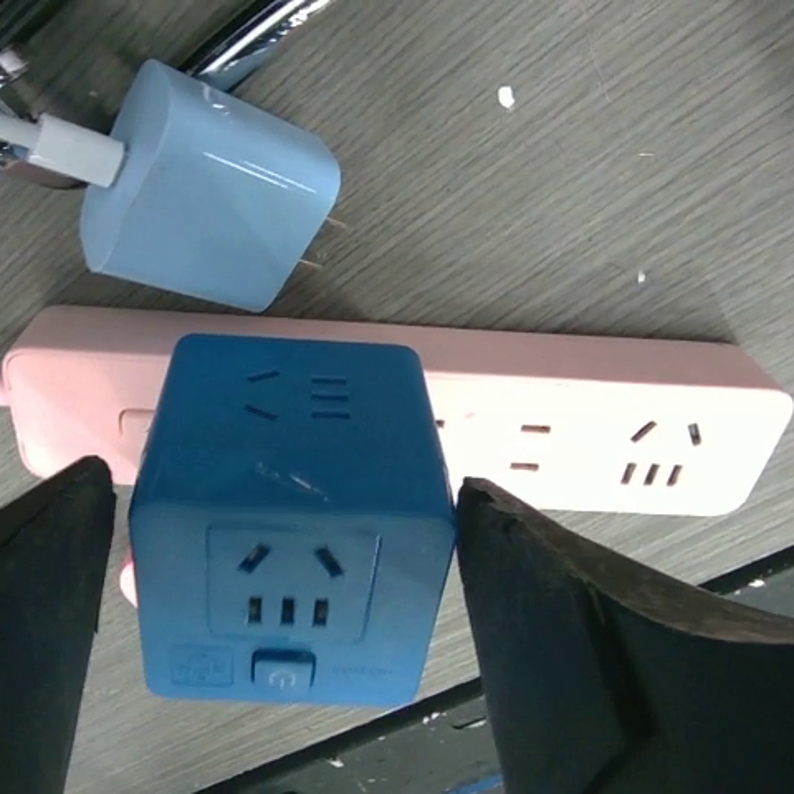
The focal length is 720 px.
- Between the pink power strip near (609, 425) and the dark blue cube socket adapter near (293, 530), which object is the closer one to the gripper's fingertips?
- The dark blue cube socket adapter.
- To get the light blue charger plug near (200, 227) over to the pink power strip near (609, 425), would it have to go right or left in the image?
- Right.
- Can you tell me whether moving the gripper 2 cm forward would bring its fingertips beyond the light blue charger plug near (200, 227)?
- No.
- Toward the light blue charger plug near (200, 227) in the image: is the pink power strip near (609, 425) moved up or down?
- Up.
